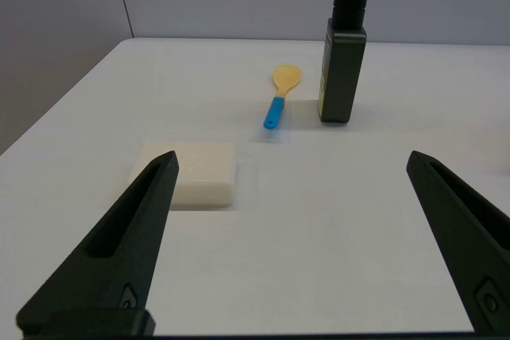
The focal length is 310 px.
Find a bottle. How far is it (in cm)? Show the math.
Location: (346, 33)
Endpoints: (323, 58), (361, 63)
Size in the image = sqrt((361 - 323)^2 + (63 - 58)^2) = 38 px
True size ≈ 3.9 cm
Distance from the camera = focal length * true size / size in the image = 310 * 3.9 / 38 = 31.8 cm
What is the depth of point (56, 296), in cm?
6.2
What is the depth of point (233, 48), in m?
0.548
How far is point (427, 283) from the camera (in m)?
0.208
